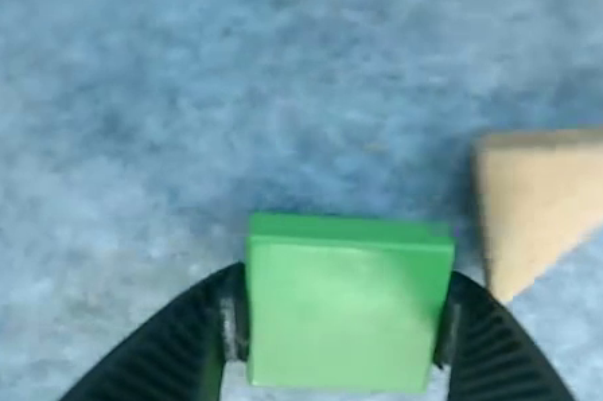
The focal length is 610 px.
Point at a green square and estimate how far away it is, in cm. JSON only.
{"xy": [349, 302], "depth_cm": 11.0}
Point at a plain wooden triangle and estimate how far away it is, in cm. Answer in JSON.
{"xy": [559, 194], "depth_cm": 10.9}
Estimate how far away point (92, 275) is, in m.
0.129
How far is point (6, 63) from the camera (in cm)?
10.9
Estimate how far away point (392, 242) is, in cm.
10.5
